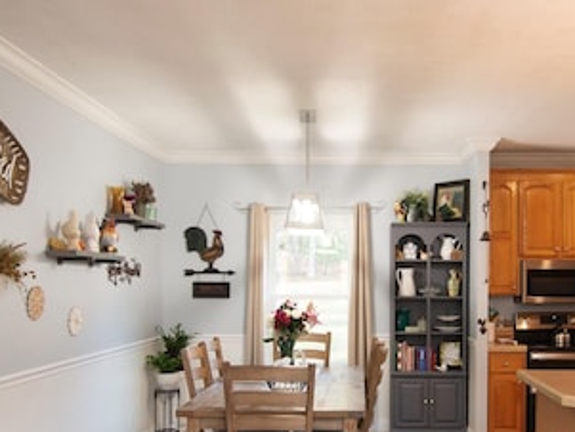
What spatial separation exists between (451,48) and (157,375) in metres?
3.74

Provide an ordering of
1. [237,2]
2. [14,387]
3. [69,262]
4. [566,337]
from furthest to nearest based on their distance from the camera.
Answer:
[566,337] → [69,262] → [14,387] → [237,2]

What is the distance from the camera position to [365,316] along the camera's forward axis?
18.9 ft

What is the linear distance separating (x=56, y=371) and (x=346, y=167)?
317cm

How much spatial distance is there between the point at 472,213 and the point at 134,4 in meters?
3.45

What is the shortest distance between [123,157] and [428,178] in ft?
8.72

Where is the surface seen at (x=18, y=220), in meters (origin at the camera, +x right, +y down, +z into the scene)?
(-1.40, 0.05, 3.69)

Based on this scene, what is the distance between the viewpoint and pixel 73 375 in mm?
4207

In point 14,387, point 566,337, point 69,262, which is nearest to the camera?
point 14,387

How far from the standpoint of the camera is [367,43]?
3.25m

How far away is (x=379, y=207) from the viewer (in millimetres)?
5998

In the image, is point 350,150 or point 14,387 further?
point 350,150

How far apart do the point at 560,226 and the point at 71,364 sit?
4019 millimetres

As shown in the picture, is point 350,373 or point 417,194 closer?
point 350,373

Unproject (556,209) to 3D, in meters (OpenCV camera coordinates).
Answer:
(2.37, -0.06, 5.45)

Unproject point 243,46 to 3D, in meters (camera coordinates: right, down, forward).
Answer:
(-0.20, -0.83, 3.40)

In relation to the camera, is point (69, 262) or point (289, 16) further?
point (69, 262)

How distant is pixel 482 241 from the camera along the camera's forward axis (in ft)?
17.2

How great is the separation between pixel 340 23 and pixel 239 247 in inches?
132

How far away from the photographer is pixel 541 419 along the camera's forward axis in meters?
3.50

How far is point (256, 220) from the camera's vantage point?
6.04m

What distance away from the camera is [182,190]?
623 cm

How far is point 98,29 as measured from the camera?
3.29 m
